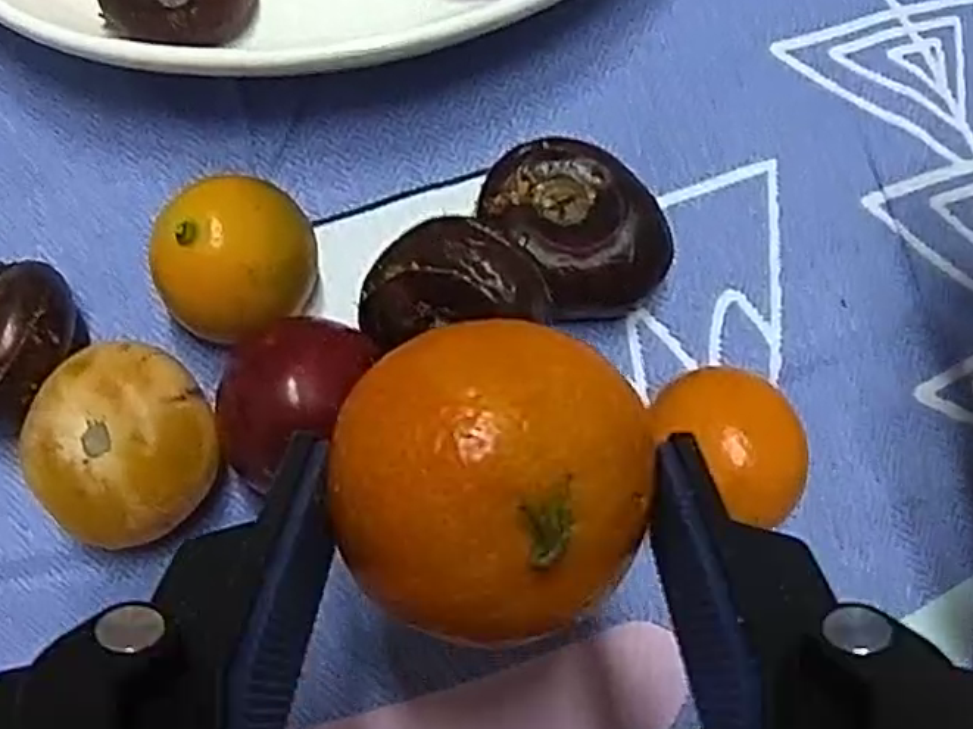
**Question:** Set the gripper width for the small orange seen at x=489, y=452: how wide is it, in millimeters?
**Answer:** Close to 40 mm.

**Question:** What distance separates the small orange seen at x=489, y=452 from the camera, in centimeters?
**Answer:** The depth is 10.1 cm.

